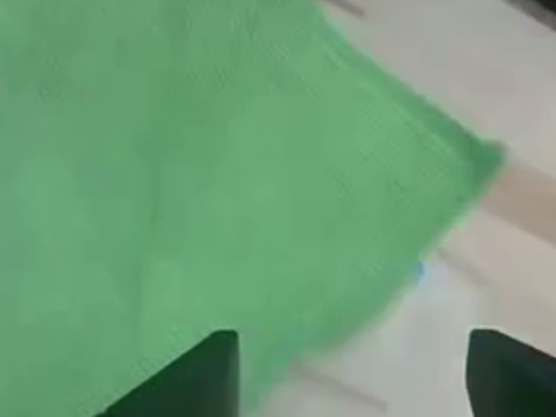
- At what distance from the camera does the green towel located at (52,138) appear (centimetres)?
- ~19.8 cm.
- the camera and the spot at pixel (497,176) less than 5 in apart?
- No.
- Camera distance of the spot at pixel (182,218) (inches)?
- ~8.0 in.
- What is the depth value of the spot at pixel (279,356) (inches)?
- ~7.9 in.
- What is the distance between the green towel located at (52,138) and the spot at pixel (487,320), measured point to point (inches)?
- ~6.2 in.
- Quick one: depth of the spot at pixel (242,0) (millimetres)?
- ~226 mm.
